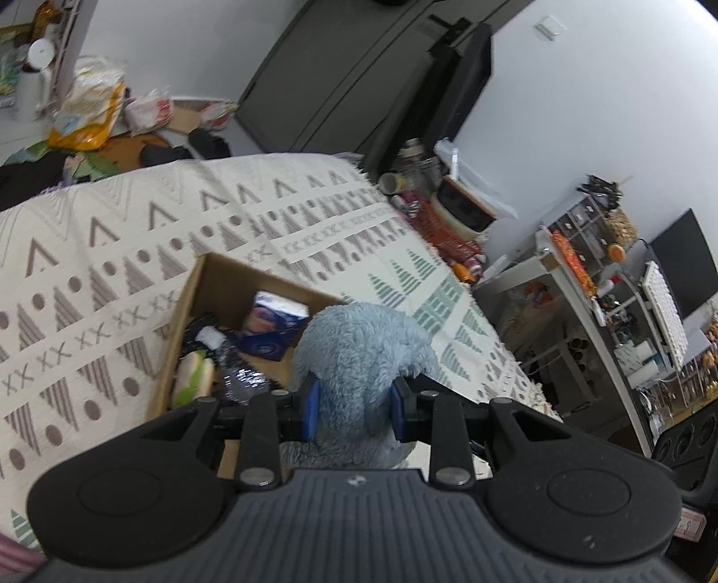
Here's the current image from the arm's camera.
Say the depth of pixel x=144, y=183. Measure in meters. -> 0.349
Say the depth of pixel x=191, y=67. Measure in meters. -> 0.996
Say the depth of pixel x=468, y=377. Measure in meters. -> 0.538
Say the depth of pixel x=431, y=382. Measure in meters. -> 0.135
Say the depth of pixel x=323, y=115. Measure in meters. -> 1.239
